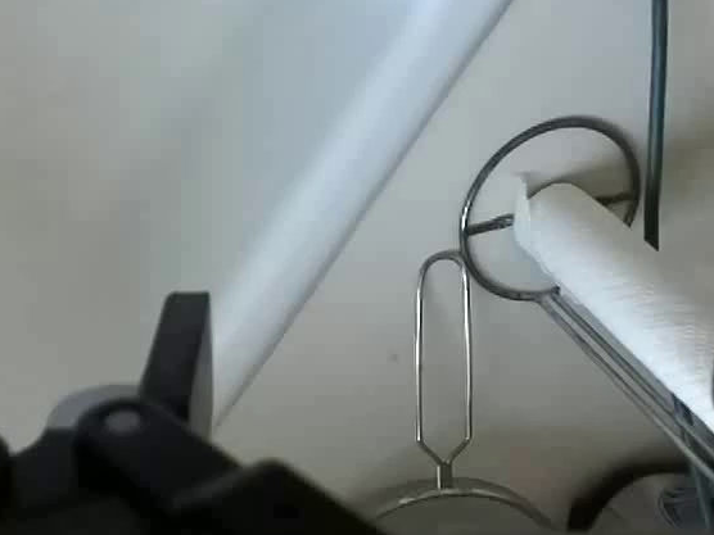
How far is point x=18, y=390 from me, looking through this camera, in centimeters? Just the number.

74.6

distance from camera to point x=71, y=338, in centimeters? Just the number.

73.5

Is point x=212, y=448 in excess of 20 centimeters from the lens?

No

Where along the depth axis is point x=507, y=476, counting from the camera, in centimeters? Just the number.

77.8

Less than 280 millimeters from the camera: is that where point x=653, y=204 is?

No

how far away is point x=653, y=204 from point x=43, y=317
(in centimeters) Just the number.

45.6

